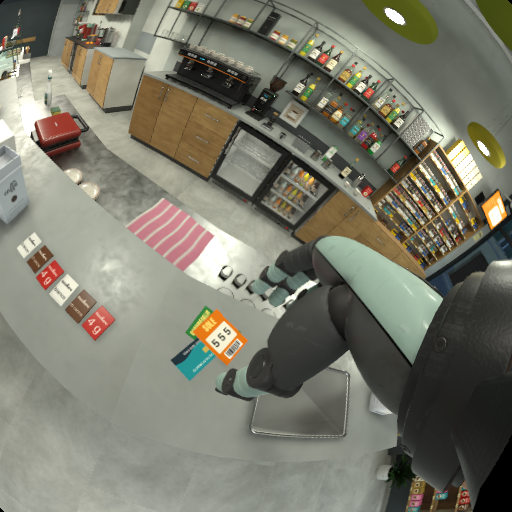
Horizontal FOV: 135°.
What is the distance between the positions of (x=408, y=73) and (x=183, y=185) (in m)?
2.922

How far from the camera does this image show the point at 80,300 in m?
0.311

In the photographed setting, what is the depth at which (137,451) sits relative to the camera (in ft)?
2.615

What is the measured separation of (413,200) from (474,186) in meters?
1.086

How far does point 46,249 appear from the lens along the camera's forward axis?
30.7 centimetres

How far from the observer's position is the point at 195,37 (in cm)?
159.3

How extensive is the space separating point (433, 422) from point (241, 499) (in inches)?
74.70

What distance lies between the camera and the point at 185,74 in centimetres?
171.3

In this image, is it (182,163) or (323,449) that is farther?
(182,163)

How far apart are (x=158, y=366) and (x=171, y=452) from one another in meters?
1.242

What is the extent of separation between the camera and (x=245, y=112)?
1910 millimetres

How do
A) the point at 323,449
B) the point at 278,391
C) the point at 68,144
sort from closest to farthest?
the point at 278,391, the point at 323,449, the point at 68,144

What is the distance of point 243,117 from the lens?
1.809m

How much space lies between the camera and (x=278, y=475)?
1056 millimetres

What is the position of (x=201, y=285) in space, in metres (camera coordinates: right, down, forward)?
(-0.124, 0.067, 0.479)

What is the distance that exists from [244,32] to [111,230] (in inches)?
106.06

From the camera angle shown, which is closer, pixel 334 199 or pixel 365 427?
pixel 365 427

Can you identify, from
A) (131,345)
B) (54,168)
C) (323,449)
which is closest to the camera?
(131,345)

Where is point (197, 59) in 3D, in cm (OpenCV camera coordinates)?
(-58.7, -197.2, 148.1)

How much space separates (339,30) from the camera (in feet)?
4.133

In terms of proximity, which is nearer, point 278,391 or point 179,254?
point 278,391

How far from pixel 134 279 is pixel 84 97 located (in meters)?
4.406

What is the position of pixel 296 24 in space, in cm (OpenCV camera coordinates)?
(43.4, -248.3, 132.9)
